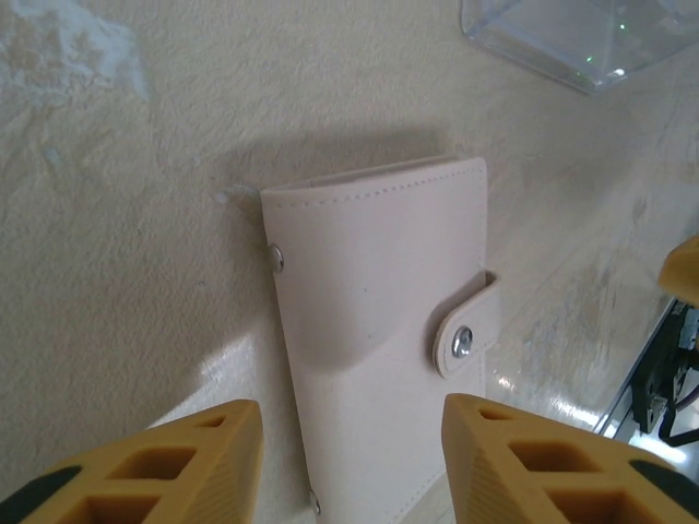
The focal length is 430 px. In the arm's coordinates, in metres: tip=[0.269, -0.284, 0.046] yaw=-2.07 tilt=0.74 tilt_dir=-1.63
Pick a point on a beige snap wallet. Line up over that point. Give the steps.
Beige snap wallet: pixel (377, 328)
Where the gripper would land: (308, 388)
Offset right in the picture ≈ 0.017 m
Offset up in the picture ≈ 0.015 m
Picture right, in the arm's axes = (cos(yaw), sin(yaw)) = (cos(-2.07), sin(-2.07)) = (-0.479, -0.878)
Picture up, in the arm's axes = (-sin(yaw), cos(yaw)) = (0.878, -0.479)
Move = offset right × picture right + offset up × picture up = 0.017 × (-0.479, -0.878) + 0.015 × (0.878, -0.479) = (0.005, -0.022) m
Target = tip + move = (0.269, -0.284) + (0.005, -0.022) = (0.274, -0.306) m
Distance to move = √(0.005² + (-0.022)²) = 0.023 m
Lined up before the move (within 0.02 m)? 0.023 ≥ 0.02, so no
